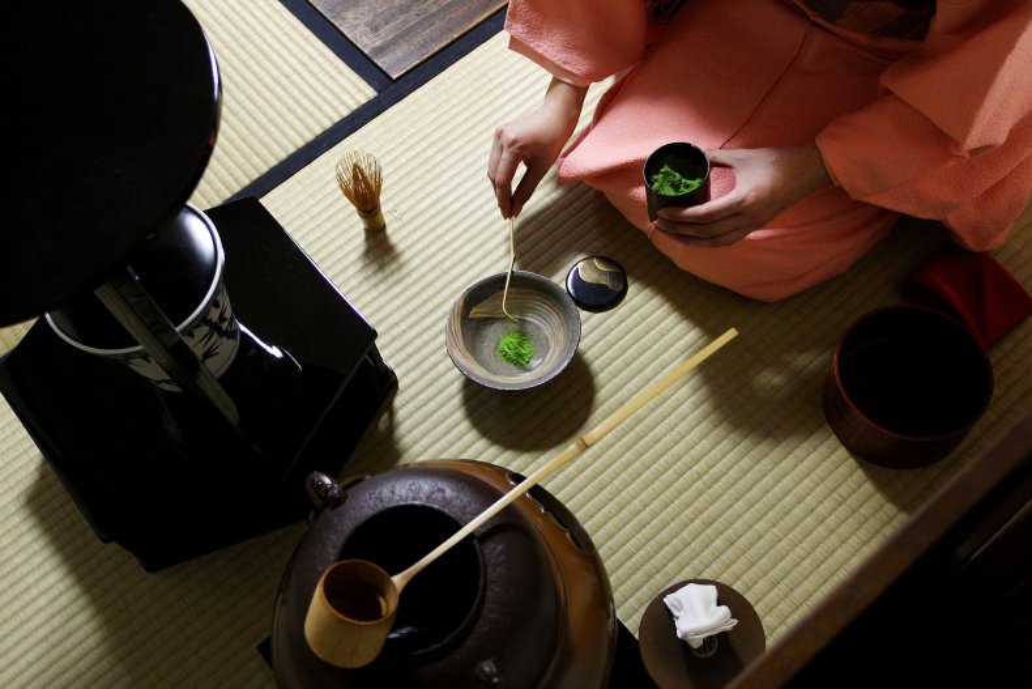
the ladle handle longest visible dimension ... 0.3 meters.
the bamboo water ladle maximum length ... 0.4 meters.
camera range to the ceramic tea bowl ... 1.4 meters.
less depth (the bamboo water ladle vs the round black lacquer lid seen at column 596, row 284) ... The bamboo water ladle.
